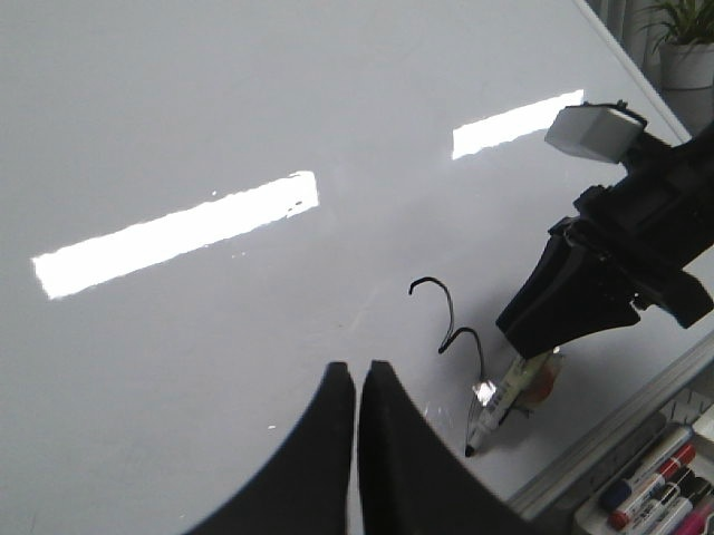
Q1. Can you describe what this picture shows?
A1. A black gripper holds a pale marker against a glossy white board with a dark curvy line on it, with more pens at the lower right and a potted plant in the top right corner.

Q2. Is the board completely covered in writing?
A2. No, most of the board is blank.

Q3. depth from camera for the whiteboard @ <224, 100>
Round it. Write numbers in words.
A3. Forty-two centimetres.

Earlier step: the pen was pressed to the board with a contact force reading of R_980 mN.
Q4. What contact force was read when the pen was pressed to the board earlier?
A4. R_980 mN

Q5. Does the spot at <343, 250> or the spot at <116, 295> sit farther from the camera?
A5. The spot at <343, 250>.

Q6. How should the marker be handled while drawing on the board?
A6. Grip it firmly and press the tip lightly.

